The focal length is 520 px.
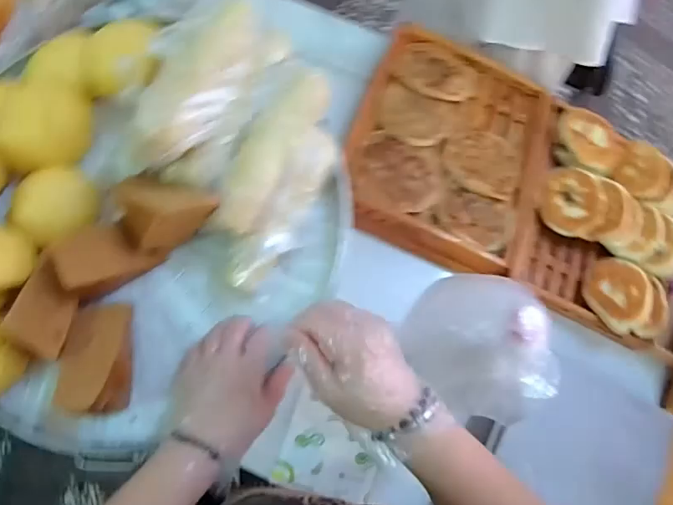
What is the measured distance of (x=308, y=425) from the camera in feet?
2.22

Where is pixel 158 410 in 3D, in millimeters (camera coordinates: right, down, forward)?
(-179, 160, 483)

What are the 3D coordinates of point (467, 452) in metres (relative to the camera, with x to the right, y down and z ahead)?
(0.105, 0.157, 0.376)

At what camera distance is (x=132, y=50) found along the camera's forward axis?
547mm

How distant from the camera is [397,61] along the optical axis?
0.84 meters

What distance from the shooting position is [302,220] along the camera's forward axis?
0.52 m

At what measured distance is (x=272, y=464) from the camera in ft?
2.15

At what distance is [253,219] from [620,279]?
0.60 m

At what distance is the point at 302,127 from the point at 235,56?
3.95 inches

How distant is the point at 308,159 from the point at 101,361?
28.2 centimetres

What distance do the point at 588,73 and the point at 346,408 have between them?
0.95 m

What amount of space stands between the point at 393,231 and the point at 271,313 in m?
0.28

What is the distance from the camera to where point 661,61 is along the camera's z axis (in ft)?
7.09

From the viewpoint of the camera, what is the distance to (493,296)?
443 mm

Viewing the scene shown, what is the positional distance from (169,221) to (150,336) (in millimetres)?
127

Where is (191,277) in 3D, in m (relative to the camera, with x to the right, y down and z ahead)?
(-0.152, 0.026, 0.528)

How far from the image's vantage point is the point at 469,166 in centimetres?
79.5

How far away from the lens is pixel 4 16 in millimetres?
532

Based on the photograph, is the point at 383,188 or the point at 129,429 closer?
the point at 129,429
